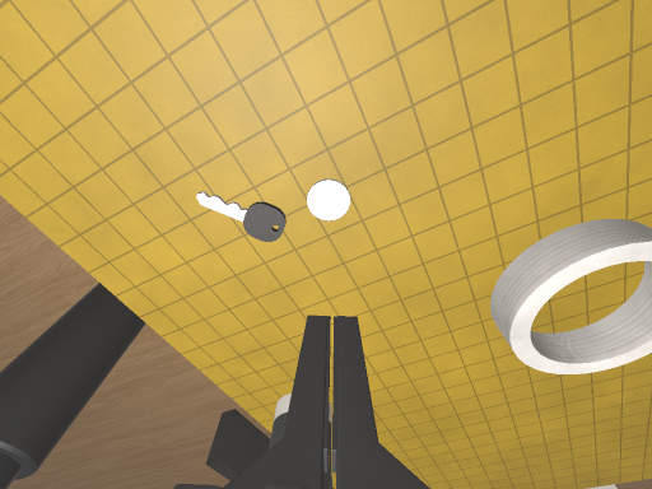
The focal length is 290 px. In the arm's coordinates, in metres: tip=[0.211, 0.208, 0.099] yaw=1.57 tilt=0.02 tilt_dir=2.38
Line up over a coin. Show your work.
Coin: at (329, 199)
Going straight down, the gripper lands at: (331, 211)
Error right in the image: about -0.001 m
Error up in the image: about 0.007 m
Image right, in the arm's axes = (cos(yaw), sin(yaw)) = (cos(1.57), sin(1.57)) = (0.001, 1.000)
Image up, in the arm's axes = (-sin(yaw), cos(yaw)) = (-1.000, 0.001)
Move = error right * image right + error up * image up = -0.001 * (0.001, 1.000) + 0.007 * (-1.000, 0.001) = (-0.007, -0.001) m
Target = tip + move = (0.211, 0.208) + (-0.007, -0.001) = (0.204, 0.207) m
Distance to move = sqrt((-0.007)^2 + (-0.001)^2) = 0.007 m
Already lined up (within 0.02 m)? 0.007 < 0.02, so yes
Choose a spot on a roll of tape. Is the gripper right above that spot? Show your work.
Roll of tape: at (558, 270)
Going straight down, the gripper lands at: (331, 211)
Error right in the image: about 0.112 m
Error up in the image: about -0.022 m
Image right, in the arm's axes = (cos(yaw), sin(yaw)) = (cos(1.57), sin(1.57)) = (0.001, 1.000)
Image up, in the arm's axes = (-sin(yaw), cos(yaw)) = (-1.000, 0.001)
Move = error right * image right + error up * image up = 0.112 * (0.001, 1.000) + (-0.022) * (-1.000, 0.001) = (0.022, 0.112) m
Target = tip + move = (0.211, 0.208) + (0.022, 0.112) = (0.233, 0.320) m
Distance to move = sqrt(0.022^2 + 0.112^2) = 0.114 m
Lined up (within 0.02 m)? 0.114 >= 0.02, so no
